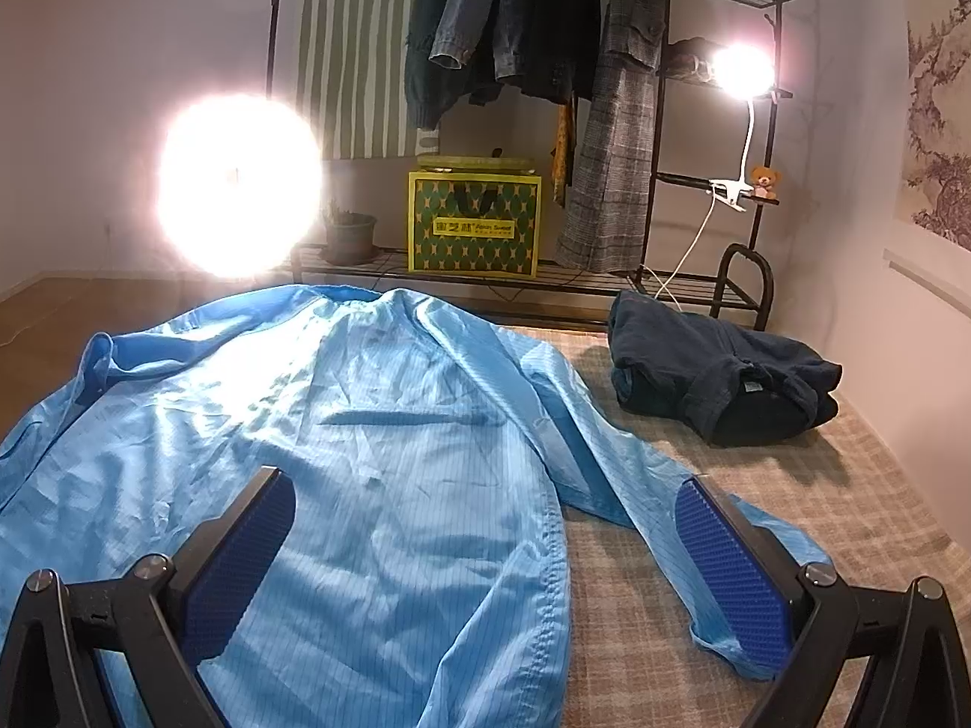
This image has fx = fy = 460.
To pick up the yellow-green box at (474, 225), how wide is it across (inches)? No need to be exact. roughly 14 in
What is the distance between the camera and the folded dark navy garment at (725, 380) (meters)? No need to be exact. roughly 0.50 m
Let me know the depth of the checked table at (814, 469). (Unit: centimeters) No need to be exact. roughly 43 cm
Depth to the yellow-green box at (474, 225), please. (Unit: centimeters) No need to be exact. roughly 116 cm
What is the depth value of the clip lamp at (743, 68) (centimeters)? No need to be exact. roughly 77 cm
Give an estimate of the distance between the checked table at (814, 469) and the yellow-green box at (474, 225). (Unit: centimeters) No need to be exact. roughly 95 cm
